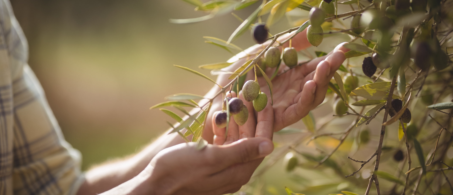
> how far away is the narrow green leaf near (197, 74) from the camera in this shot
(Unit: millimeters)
Around 291 millimeters.
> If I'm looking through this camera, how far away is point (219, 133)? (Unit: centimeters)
About 36.5 centimeters from the camera.
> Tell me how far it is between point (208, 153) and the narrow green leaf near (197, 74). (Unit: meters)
Around 0.076 meters, point to point.
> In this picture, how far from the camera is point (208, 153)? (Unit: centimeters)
28.0 centimeters from the camera.
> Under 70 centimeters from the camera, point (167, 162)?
Yes.
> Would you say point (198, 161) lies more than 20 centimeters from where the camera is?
Yes.
